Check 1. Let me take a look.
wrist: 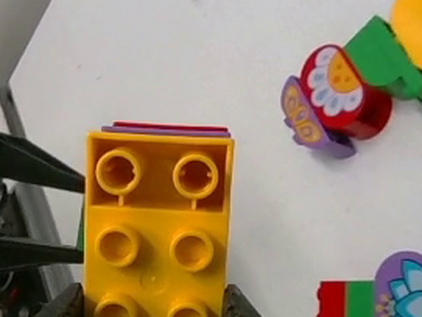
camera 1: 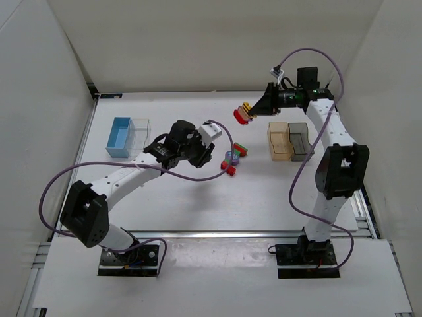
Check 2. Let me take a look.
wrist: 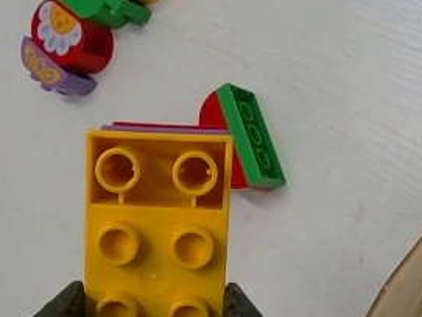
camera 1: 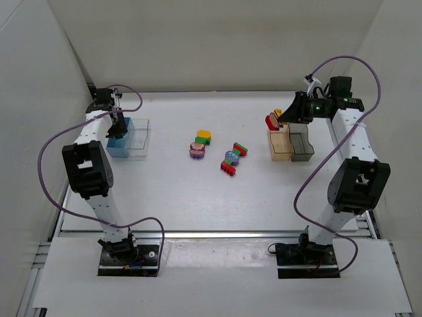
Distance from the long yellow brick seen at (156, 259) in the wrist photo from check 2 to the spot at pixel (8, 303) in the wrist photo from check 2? Close to 42.9 cm.
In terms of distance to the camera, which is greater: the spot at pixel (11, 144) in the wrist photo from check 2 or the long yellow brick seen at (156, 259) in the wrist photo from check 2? The spot at pixel (11, 144) in the wrist photo from check 2 is more distant.
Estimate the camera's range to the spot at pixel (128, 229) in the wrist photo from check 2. Close to 12.7 cm.
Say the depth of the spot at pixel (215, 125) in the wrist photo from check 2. It's about 37.6 cm away.
